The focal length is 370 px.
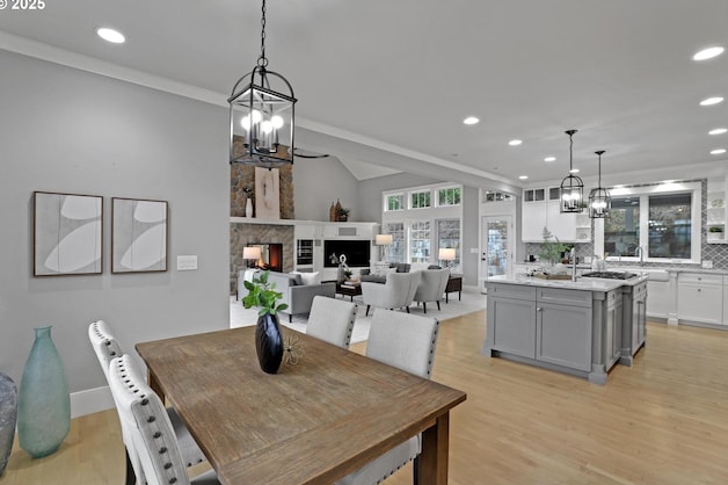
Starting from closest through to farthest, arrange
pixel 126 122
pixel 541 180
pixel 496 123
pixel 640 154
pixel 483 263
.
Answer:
pixel 126 122 < pixel 496 123 < pixel 640 154 < pixel 541 180 < pixel 483 263

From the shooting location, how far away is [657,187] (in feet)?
21.1

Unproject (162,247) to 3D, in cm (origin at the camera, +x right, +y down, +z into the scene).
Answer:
(-164, 4, 303)

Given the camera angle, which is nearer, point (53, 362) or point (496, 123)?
point (53, 362)

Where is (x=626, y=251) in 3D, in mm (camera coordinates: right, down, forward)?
(4817, 161, 6860)

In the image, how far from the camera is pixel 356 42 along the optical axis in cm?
246

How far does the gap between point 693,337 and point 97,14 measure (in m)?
7.31

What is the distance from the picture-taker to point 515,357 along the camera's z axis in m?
4.10

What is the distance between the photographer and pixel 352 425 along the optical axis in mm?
1209

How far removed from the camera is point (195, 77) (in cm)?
297

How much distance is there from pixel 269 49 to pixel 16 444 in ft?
9.96

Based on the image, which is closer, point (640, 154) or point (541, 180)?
point (640, 154)

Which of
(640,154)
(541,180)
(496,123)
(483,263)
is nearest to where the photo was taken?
(496,123)

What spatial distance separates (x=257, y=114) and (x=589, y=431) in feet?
9.65

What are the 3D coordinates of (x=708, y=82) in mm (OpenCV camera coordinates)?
(2799, -1293, 3033)

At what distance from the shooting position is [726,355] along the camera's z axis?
14.3 feet

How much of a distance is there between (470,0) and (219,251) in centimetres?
269

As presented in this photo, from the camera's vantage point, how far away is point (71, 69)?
8.67 ft

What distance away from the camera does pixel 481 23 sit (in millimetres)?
2241

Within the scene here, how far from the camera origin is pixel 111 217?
2798mm

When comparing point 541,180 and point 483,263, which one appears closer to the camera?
point 541,180

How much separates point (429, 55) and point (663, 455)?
9.86 ft

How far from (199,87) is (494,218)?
7.26 metres
